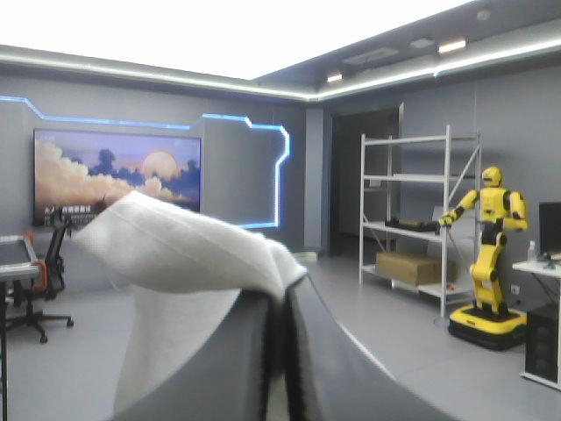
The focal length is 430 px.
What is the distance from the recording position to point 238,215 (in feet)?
18.760

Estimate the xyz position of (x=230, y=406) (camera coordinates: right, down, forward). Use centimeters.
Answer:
(-0.6, 3.0, 6.1)

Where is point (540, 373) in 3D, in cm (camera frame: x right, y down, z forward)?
(153.2, 107.4, 254.5)

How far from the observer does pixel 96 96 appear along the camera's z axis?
5149 mm

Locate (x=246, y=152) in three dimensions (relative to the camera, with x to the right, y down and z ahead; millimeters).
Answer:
(-412, -501, 5893)

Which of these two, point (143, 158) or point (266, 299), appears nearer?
point (266, 299)

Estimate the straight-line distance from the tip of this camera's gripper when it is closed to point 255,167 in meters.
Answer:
5.822

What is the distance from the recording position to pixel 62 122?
16.174 ft

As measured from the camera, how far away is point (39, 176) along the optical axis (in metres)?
4.648

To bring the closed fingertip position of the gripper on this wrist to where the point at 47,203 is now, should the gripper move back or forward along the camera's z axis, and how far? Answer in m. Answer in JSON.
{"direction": "forward", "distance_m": 4.532}

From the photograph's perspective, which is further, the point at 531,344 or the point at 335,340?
the point at 531,344

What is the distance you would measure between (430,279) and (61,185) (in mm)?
3923

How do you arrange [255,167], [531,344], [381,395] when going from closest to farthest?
[381,395] → [531,344] → [255,167]

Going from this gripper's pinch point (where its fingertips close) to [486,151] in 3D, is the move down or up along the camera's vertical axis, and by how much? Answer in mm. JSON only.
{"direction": "up", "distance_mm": 384}

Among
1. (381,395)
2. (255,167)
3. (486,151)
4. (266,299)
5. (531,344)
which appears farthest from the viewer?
(255,167)

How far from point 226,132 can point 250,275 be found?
578.4cm

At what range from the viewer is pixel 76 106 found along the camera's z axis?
16.517 ft

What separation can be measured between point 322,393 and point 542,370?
3.083 m

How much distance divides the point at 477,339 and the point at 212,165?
3.683 m

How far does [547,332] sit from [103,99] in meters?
4.864

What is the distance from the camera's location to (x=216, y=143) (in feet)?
18.734

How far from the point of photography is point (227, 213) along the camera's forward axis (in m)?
5.648

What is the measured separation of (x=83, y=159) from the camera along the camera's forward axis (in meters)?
4.878

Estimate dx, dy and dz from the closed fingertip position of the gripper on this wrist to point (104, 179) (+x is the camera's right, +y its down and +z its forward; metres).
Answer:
(-1.959, -0.140, 4.833)

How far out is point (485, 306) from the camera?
130.64 inches

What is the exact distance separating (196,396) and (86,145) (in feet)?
17.463
